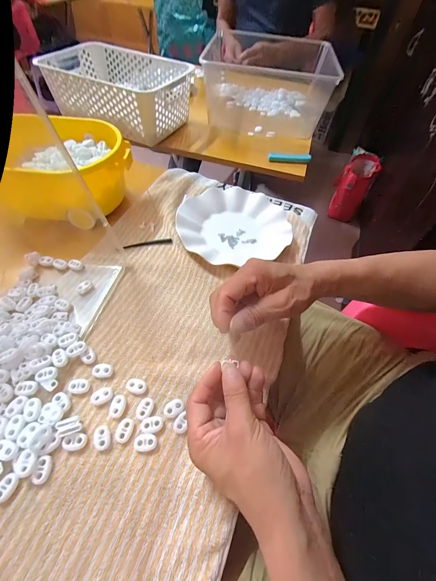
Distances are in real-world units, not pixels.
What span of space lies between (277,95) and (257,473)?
911 millimetres

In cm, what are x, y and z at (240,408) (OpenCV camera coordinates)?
(1.9, 9.9, 22.1)

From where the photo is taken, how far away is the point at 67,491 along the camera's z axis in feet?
0.796

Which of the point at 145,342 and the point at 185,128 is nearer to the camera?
the point at 145,342

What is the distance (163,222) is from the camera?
44.9 centimetres

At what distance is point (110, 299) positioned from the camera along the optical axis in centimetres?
36.0

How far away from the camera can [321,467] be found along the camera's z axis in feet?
0.988

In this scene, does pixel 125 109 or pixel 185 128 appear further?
pixel 185 128

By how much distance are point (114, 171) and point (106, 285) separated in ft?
0.559

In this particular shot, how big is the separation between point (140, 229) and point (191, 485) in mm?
357

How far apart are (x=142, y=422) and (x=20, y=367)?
0.150 metres

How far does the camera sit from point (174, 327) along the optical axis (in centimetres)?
34.3

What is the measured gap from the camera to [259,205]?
479 millimetres

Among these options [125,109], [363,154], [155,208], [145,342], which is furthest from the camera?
[363,154]

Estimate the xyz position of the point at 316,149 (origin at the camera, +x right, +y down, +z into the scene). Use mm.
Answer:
(608, -871, 1636)

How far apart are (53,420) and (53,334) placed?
98 mm

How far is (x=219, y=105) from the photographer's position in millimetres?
761

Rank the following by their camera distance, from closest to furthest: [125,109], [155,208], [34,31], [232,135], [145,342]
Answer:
1. [145,342]
2. [155,208]
3. [125,109]
4. [232,135]
5. [34,31]

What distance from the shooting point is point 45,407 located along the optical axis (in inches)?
10.66

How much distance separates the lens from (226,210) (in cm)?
47.7

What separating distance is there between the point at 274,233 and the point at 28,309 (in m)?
0.370

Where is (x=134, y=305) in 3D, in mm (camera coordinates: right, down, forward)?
(-112, 21, 357)
